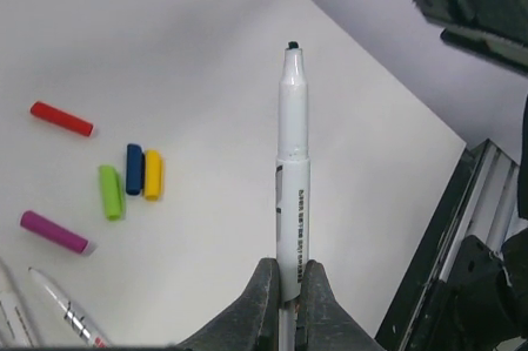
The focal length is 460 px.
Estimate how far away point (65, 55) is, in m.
0.38
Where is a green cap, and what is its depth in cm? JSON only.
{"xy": [111, 189], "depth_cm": 33.6}
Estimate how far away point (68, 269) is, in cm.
30.5
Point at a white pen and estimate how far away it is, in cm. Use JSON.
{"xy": [294, 163], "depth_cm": 12.6}
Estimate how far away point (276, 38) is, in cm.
52.7
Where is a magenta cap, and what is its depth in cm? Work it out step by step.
Pixel: (35, 222)
Opposite edges: (21, 216), (85, 248)
Apparent size = sqrt((85 - 21)**2 + (248 - 216)**2) = 72 px
Real size ~ 4.4 cm
Depth = focal length * real size / apparent size = 460 * 4.4 / 72 = 28.1 cm
